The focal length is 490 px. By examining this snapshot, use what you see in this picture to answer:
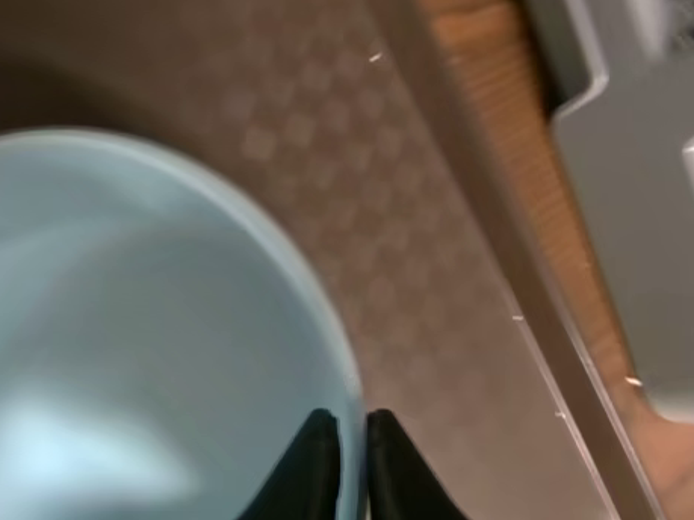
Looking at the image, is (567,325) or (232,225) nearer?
(232,225)

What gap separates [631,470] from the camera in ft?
0.708

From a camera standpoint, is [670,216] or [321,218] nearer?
[321,218]

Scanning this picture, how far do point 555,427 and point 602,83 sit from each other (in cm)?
15.5

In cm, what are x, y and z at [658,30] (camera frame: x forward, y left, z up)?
(19.9, -12.8, 9.4)

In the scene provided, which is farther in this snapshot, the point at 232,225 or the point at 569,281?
the point at 569,281

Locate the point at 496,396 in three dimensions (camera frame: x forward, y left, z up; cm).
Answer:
(20.9, -6.4, -5.8)

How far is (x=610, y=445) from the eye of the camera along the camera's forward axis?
0.711 feet

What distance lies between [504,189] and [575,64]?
7.3 centimetres

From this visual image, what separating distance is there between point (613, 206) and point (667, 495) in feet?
0.487

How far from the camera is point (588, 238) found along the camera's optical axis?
24.4 centimetres

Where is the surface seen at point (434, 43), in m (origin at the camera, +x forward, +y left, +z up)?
(0.219, -0.039, 0.097)

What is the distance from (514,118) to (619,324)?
11.5 cm

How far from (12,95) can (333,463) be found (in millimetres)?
153

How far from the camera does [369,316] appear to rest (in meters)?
0.190

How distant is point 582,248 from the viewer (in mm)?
246

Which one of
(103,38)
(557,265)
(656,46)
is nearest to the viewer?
(103,38)

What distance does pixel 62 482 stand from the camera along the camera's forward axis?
13.2 centimetres

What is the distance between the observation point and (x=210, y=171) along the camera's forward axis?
17.4 centimetres

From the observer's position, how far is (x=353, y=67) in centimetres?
20.5

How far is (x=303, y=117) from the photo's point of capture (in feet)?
0.629

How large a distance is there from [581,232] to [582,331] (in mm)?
50

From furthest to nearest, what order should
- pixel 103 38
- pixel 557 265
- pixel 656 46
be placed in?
pixel 557 265
pixel 656 46
pixel 103 38
